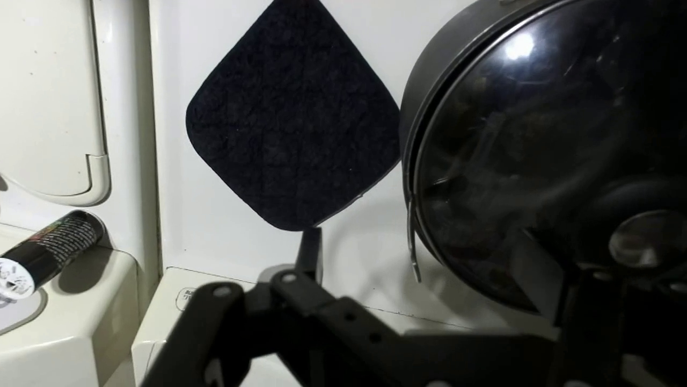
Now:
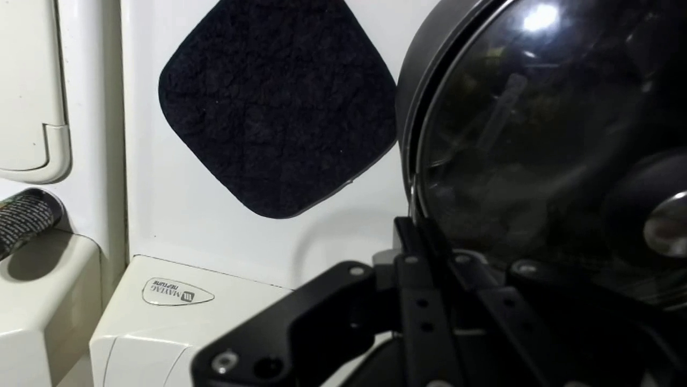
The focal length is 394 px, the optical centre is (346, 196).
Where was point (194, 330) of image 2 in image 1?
hidden
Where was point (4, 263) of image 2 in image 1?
[56, 278]
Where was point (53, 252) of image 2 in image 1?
[97, 267]
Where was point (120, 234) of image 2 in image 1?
[154, 248]
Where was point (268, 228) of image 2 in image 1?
[287, 239]
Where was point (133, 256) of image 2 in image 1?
[166, 268]
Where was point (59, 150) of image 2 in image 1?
[100, 177]
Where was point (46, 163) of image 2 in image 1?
[89, 188]
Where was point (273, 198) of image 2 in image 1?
[291, 213]
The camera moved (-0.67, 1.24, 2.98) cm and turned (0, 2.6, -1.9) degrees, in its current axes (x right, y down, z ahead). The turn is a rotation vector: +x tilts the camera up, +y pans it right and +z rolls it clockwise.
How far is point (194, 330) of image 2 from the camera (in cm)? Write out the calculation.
Match in image 1: hidden, so can't triangulate
Depth ≈ 35.5 cm
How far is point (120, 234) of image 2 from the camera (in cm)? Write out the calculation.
Match in image 1: (154, 248)
Lens distortion: small
Corrected for the turn = (154, 248) rotated by (0, -2.6, 1.9) degrees = (130, 242)
Parallax in x = 130 - 120 = 10 px
Pixels from centre = 130 - 346 = -216 px
Depth = (focal length * move right - pixels from centre * move ahead) / parallax = (394 * (-0.67) - (-216) * 2.98) / 10 = (-263.98 - (-643.68)) / 10 = 379.7 / 10 = 38.0 cm
